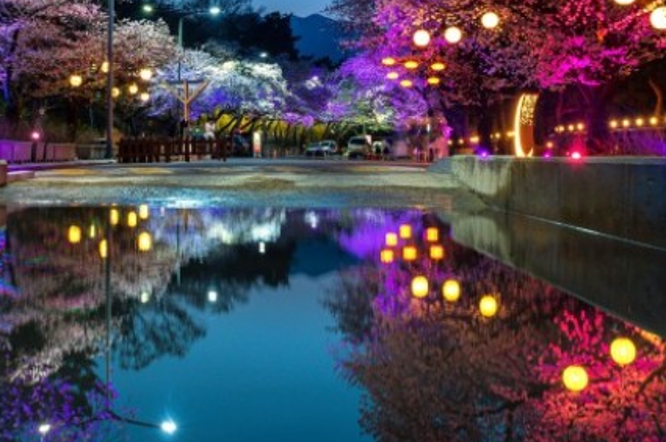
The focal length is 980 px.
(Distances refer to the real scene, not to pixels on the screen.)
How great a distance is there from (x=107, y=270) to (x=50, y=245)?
2.11 meters

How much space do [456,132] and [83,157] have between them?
64.0 ft

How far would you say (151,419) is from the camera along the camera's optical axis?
3831 millimetres

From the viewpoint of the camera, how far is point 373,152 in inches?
3084

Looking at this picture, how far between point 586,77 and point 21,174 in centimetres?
1699

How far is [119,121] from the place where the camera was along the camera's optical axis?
58043 millimetres

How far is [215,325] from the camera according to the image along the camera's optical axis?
591 cm

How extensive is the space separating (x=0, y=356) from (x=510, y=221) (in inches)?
420

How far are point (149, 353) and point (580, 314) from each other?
9.13ft

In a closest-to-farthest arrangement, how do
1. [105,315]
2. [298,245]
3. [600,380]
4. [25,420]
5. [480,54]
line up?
[25,420], [600,380], [105,315], [298,245], [480,54]

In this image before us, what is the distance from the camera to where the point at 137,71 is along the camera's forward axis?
48559 millimetres

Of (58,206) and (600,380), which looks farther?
(58,206)

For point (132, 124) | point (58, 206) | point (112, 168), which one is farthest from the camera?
point (132, 124)

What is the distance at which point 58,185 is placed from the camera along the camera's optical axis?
20246mm

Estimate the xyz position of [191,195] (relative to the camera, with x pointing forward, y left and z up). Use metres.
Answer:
(18.67, 2.72, 0.51)

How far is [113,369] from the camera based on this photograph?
4.62 m

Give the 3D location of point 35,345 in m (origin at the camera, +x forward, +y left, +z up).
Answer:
(5.11, 1.56, -0.65)

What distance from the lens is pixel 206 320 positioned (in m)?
6.08

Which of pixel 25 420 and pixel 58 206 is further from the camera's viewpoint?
pixel 58 206

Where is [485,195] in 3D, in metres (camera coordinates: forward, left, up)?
(18.95, -2.90, 0.52)

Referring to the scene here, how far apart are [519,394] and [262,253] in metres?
5.74

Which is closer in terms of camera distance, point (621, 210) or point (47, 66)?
point (621, 210)

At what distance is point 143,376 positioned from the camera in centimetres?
451
